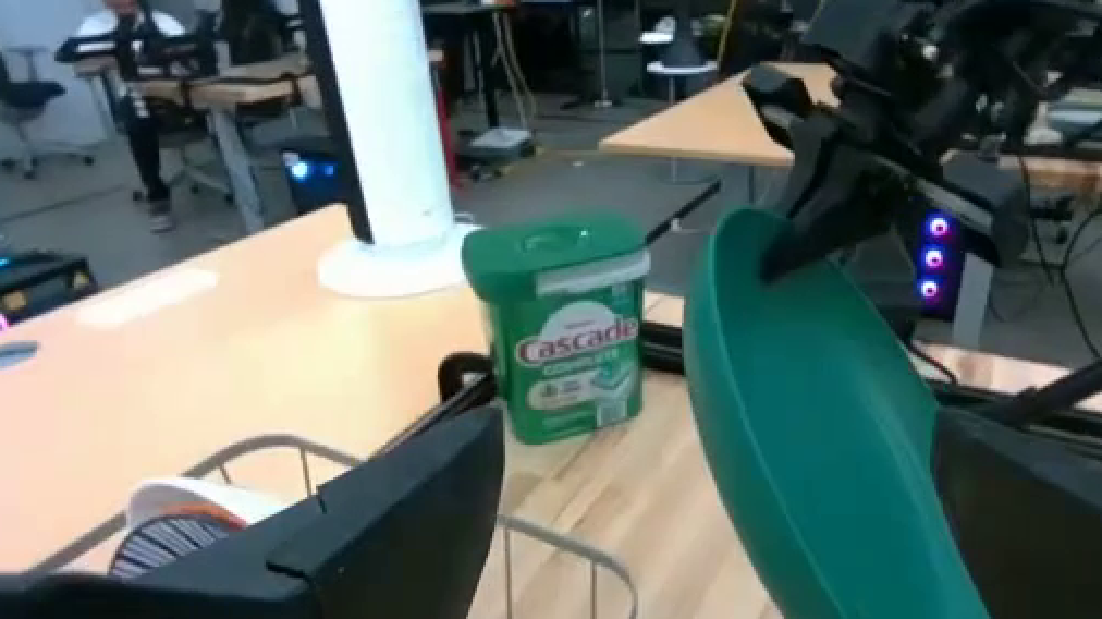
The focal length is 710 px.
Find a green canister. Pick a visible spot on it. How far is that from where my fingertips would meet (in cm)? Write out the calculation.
Where the fingertips would meet: pixel (719, 444), depth ≈ 11.0 cm
Green canister: pixel (556, 271), depth ≈ 62.3 cm
Ahead = object depth - fingertip depth = 62.3 - 11.0 = 51.3 cm
Right of the fingertips ≈ -9.6 cm
Down from the fingertips ≈ -6.3 cm
Total distance = √(ahead² + right² + down²) = √(51.3² + (-9.6)² + (-6.3)²) = 52.6 cm
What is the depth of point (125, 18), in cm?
302.2
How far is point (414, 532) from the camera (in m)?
0.08
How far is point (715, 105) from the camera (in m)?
2.63
